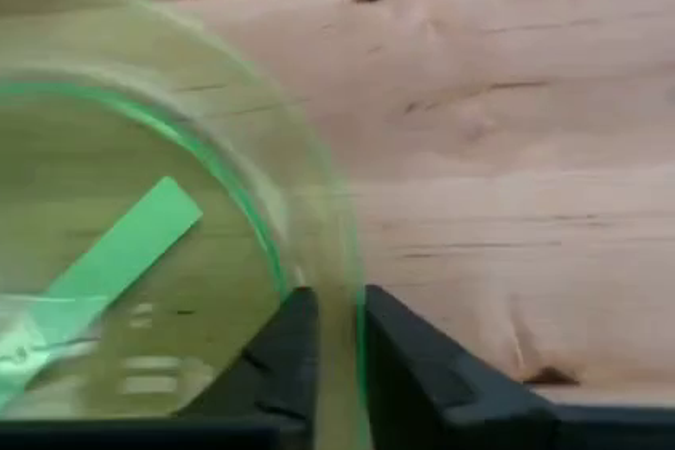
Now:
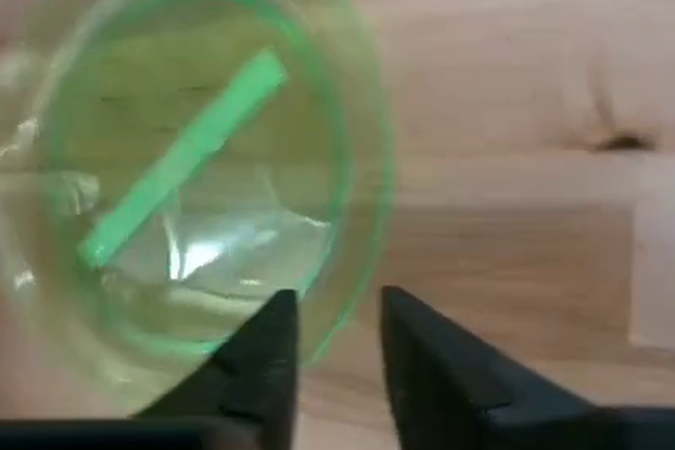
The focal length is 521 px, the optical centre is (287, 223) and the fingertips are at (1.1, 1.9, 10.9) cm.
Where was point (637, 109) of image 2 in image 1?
[559, 341]
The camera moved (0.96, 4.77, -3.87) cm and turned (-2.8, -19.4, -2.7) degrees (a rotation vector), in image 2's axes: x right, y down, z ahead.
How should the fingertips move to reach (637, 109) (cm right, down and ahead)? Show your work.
Match in image 1: (559, 341)
Lens distortion: small
Without the rotation = (559, 341) rotated by (2.8, 19.4, 2.7) degrees = (831, 366)
Shift in y = 366 - 109 = 257 px
Pixels from centre = 366 - 223 = 143 px
Depth = (focal length × move down - pixels from centre × move ahead) / shift = (521 × 4.77 - 143 × (-3.87)) / 257 = (2485.17 - (-553.41)) / 257 = 3038.58 / 257 = 11.8 cm
Right of the camera = (x - centre x) × depth / focal length = (637 - 287) × 11.8 / 521 = 7.9 cm
Down from the camera = (y - centre y) × depth / focal length = (109 - 223) × 11.8 / 521 = -2.6 cm
From the fingertips = (right, down, depth) - fingertips = (7.9, -2.6, 11.8) - (1.1, 1.9, 10.9) = (6.8, -4.5, 0.9) cm
Would the fingertips close on that exact spot? no
